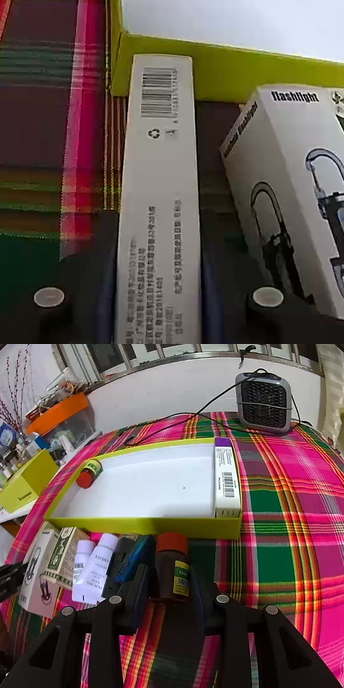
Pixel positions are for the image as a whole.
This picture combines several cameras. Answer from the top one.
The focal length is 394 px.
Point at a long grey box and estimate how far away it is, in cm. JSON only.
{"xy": [159, 246], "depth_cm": 10.0}
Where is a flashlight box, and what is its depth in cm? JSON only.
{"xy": [317, 194], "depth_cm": 10.5}
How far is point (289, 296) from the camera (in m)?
0.08
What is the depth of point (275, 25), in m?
0.22
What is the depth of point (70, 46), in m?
0.18
